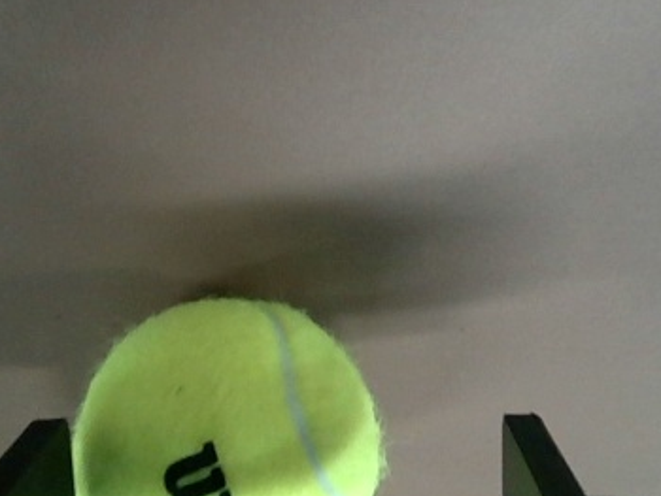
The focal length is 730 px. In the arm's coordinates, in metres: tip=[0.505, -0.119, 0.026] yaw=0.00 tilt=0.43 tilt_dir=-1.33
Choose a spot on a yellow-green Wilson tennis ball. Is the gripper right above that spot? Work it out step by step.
Yellow-green Wilson tennis ball: at (229, 455)
Going straight down, the gripper lands at: (288, 430)
Gap right in the picture ~ -0.011 m
Gap up in the picture ~ 0.019 m (as if seen from straight overhead; perspective puts the point's pixel below the landing spot)
Picture right, in the arm's axes = (cos(yaw), sin(yaw)) = (cos(0.00), sin(0.00)) = (1.000, 0.000)
Picture up, in the arm's axes = (-sin(yaw), cos(yaw)) = (0.000, 1.000)
Move = gap right * picture right + gap up * picture up = -0.011 * (1.000, 0.000) + 0.019 * (0.000, 1.000) = (-0.011, 0.019) m
Goal = tip + move = (0.505, -0.119) + (-0.011, 0.019) = (0.494, -0.100) m
Length of the move = sqrt((-0.011)**2 + 0.019**2) = 0.022 m
Lined up (within 0.02 m)? 0.022 >= 0.02, so no
